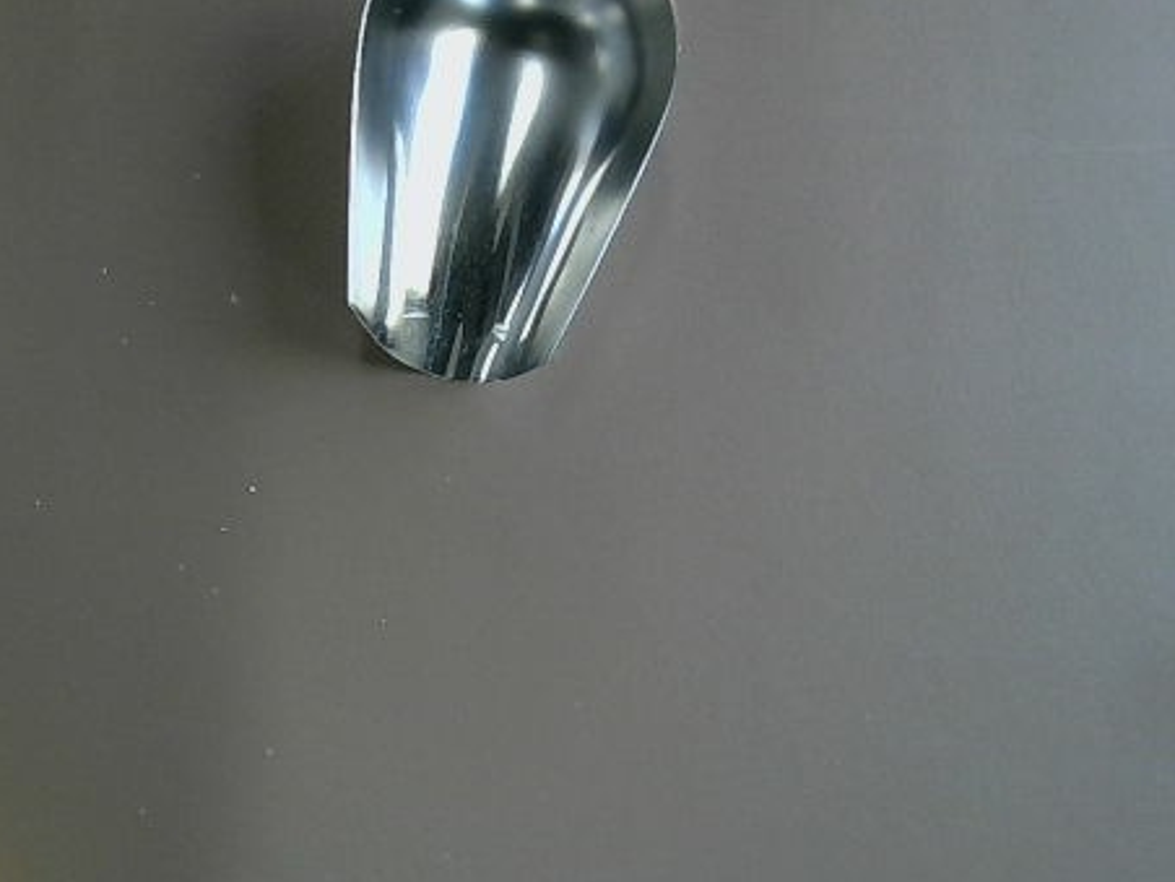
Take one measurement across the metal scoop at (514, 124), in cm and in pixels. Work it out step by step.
Physical span ≈ 9.3 cm
Edges: (356, 111), (656, 136)
Apparent span = sqrt((656 - 356)^2 + (136 - 111)^2) = 301 px
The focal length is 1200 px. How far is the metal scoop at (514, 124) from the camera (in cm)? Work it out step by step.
Depth = focal length * physical span / apparent span = 1200 * 9.3 / 301 = 37.1 cm
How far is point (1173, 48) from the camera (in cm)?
40.8
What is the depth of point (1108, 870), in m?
0.40
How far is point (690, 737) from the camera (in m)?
0.40
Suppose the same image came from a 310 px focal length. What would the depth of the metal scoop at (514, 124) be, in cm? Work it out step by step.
Depth = focal length * physical span / apparent span = 310 * 9.3 / 301 = 9.6 cm
